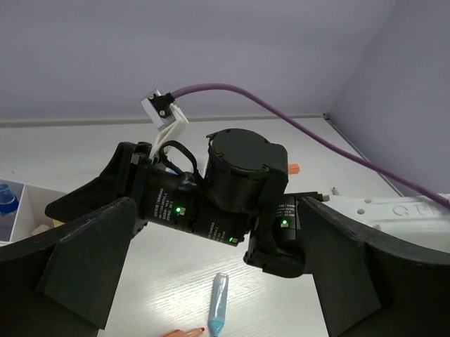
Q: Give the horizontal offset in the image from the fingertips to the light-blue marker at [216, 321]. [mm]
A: Left 10 millimeters.
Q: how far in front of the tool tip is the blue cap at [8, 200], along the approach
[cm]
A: Roughly 11.0 centimeters.
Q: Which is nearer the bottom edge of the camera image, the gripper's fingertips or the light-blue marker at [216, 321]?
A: The light-blue marker at [216, 321].
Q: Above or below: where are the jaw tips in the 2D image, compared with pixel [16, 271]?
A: Above.
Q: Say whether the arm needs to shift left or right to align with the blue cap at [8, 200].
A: Left.
